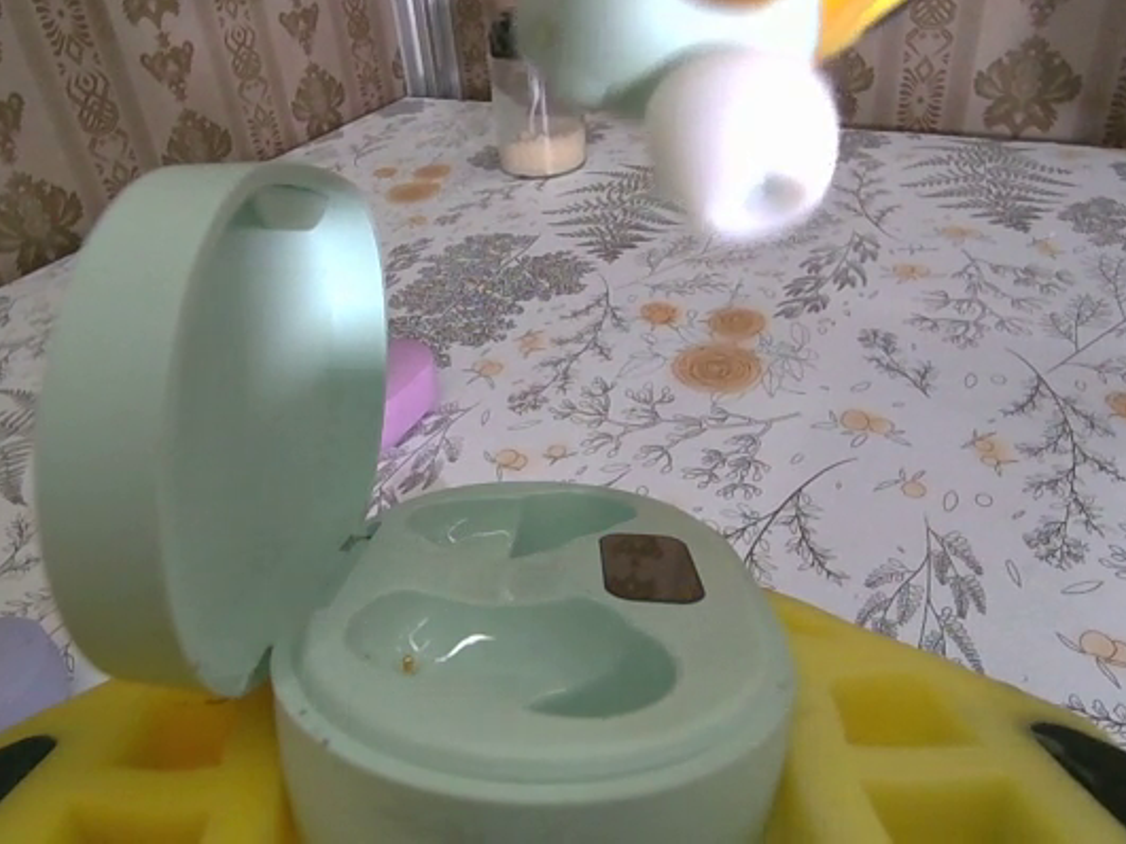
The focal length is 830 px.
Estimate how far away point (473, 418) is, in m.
0.359
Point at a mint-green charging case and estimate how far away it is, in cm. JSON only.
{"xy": [501, 662], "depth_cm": 5.8}
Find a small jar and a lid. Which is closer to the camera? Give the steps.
Small jar: at (539, 132), depth ≈ 58.5 cm
Lid: at (213, 393), depth ≈ 6.6 cm
Compare the depths: 6.6 < 58.5
Closer: lid
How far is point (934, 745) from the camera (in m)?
0.064
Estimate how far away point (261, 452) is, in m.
0.073
